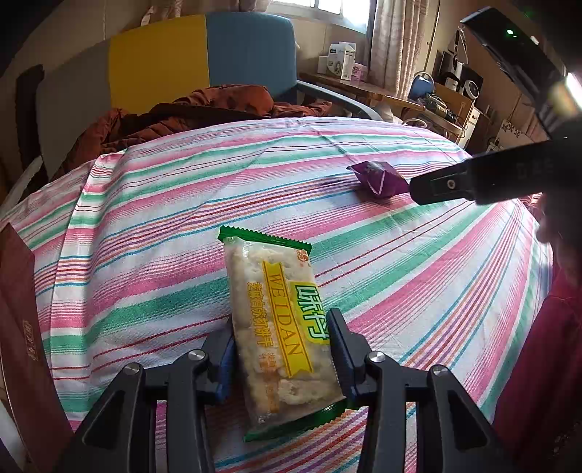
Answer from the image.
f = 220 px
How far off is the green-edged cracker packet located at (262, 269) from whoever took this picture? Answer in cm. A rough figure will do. 11
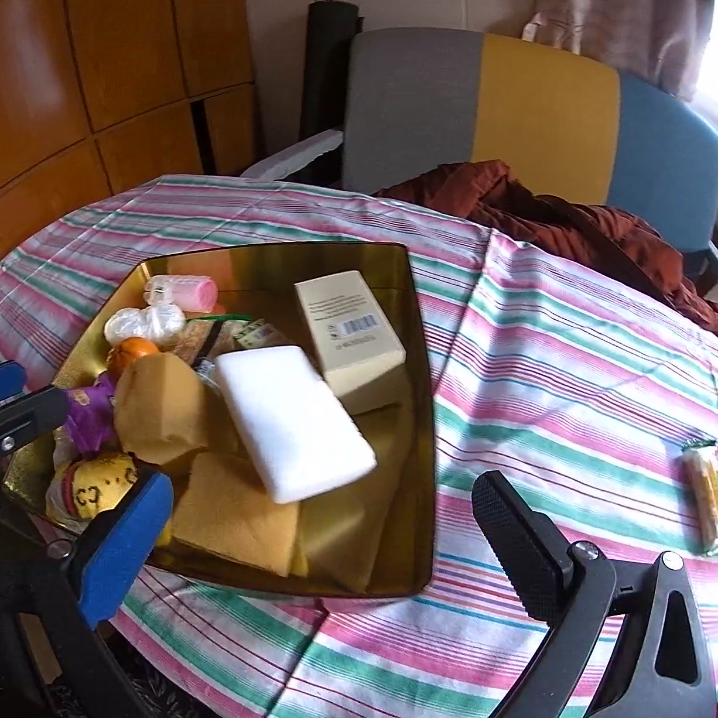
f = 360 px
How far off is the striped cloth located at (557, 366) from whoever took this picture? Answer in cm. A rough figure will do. 27
